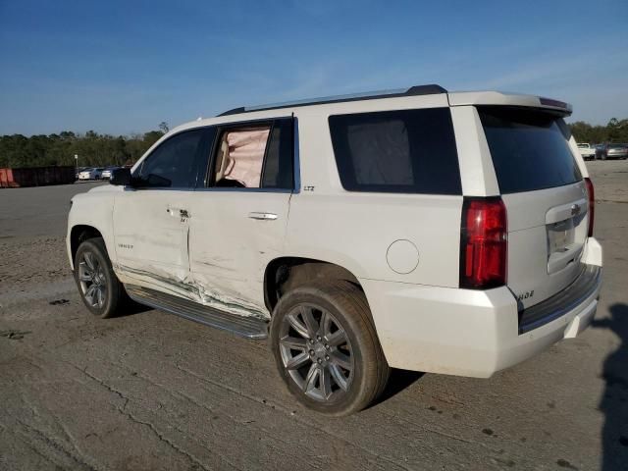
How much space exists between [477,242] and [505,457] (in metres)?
1.18

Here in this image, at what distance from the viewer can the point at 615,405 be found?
9.98ft

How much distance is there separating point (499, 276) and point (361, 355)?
0.89m

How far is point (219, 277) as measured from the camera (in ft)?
11.8

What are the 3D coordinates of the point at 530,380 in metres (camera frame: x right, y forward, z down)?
(1.54, 3.44, 1.03)

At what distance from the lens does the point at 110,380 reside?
3572 millimetres

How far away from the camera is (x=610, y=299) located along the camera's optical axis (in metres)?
5.06

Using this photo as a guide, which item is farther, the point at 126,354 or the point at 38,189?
the point at 38,189

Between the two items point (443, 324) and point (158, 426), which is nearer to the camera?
point (443, 324)

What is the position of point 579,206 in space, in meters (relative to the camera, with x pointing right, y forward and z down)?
(1.68, 3.05, -0.18)

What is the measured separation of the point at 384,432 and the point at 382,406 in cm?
30

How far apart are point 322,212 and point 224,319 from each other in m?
1.29

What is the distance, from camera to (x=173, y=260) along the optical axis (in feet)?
13.0

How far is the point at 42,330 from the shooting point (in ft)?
15.4

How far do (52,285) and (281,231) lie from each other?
4.71 m

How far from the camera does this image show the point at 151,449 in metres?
2.70

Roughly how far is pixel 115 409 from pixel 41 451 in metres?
0.50

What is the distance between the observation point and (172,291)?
4.10 metres

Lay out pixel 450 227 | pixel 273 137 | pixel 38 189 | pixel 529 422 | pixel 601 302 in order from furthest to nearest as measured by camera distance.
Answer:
pixel 38 189 > pixel 601 302 > pixel 273 137 > pixel 529 422 > pixel 450 227

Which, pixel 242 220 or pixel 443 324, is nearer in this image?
pixel 443 324

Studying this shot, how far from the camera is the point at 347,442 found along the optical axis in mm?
2754

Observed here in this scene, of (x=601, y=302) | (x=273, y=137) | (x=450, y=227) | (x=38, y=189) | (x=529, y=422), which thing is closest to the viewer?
(x=450, y=227)

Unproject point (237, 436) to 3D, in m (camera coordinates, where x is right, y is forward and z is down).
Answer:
(-0.45, 2.82, 1.18)
